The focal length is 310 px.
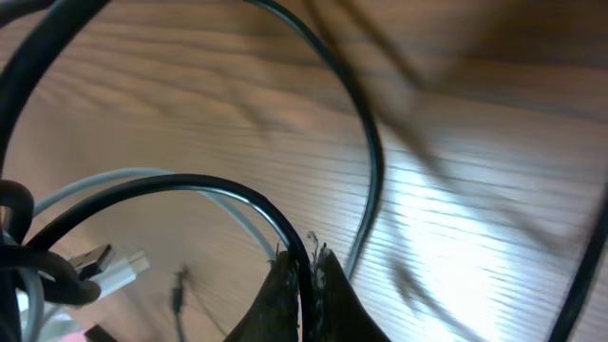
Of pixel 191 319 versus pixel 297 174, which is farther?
pixel 191 319

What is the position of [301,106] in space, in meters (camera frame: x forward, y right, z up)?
(0.149, 0.000, 0.030)

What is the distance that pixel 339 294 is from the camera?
0.063 metres

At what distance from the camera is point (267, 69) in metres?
0.152

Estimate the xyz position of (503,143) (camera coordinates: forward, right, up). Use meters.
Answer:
(0.108, 0.071, 0.009)

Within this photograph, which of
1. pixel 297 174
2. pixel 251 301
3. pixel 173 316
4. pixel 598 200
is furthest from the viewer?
pixel 173 316

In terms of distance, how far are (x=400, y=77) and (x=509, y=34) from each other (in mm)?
36

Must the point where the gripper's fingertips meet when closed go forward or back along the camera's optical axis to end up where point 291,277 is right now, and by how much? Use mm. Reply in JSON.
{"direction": "back", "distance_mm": 19}

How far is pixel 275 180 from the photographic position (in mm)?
174

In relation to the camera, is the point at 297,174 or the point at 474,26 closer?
the point at 474,26

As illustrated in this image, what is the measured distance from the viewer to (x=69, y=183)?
35.8 centimetres

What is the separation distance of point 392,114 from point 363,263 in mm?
80

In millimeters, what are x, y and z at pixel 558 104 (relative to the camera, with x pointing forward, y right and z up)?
(96, 81, 21)

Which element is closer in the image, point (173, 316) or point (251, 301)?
point (251, 301)

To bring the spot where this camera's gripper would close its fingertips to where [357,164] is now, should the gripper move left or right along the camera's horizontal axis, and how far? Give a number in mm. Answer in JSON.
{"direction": "right", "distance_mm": 26}

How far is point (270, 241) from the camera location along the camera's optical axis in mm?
197

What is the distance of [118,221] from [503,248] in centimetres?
33.6

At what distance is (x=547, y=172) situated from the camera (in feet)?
0.341

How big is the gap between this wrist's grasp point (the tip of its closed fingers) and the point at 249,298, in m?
0.156

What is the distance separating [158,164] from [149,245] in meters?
0.104

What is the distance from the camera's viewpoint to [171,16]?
0.577 feet

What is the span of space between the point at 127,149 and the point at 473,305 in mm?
263

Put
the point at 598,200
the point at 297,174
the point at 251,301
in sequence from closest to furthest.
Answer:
1. the point at 598,200
2. the point at 297,174
3. the point at 251,301

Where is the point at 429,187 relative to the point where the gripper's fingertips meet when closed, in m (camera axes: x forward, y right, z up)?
(0.033, 0.054, 0.027)

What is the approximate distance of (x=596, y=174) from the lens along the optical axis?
97 mm

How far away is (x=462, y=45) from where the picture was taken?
4.14 inches

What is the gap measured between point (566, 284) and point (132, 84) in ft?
0.870
